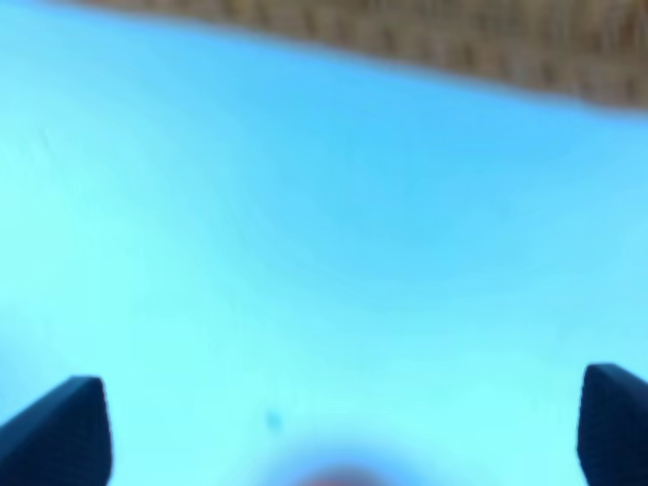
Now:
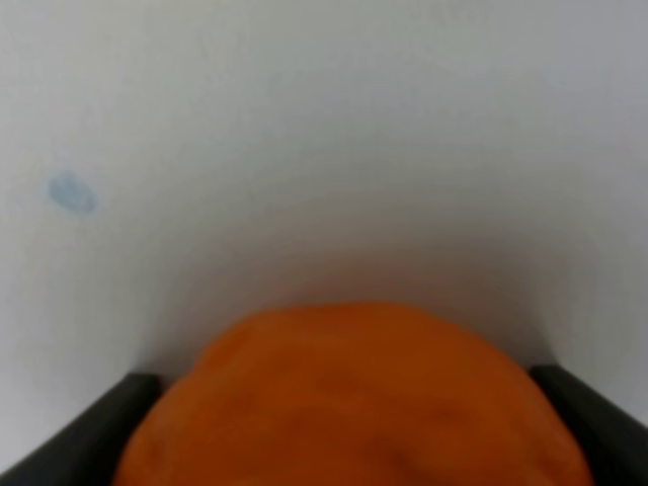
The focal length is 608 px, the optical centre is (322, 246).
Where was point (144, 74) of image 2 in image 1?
[306, 414]
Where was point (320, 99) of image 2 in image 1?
[367, 443]
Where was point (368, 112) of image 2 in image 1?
[383, 453]
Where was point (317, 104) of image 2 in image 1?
[365, 444]
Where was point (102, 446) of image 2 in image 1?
on the gripper
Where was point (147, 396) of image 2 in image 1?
out of view
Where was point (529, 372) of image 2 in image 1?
out of view
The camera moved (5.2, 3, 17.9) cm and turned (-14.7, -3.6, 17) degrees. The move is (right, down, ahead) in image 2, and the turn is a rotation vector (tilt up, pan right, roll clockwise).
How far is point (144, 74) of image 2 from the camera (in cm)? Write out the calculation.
In image 1: (306, 414)
Lens distortion: small
Without the rotation = (306, 414) rotated by (14.7, 3.6, -17) degrees = (369, 248)
Parallax in x = 369 − 144 = 225 px
Pixels from centre = 369 − 322 = 47 px
Depth = (focal length × move right − pixels from centre × move ahead) / parallax = (608 × 5.2 − 47 × 17.9) / 225 = (3161.6 − 841.3) / 225 = 2320.3 / 225 = 10.3 cm
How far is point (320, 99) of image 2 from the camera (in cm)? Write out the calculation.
In image 1: (367, 443)
Lens distortion: small
Without the rotation = (367, 443) rotated by (14.7, 3.6, -17) degrees = (434, 257)
Parallax in y = 257 − 99 = 158 px
Pixels from centre = 257 − 246 = 11 px
Depth = (focal length × move down − pixels from centre × move ahead) / parallax = (608 × 3 − 11 × 17.9) / 158 = (1824 − 196.9) / 158 = 1627.1 / 158 = 10.3 cm
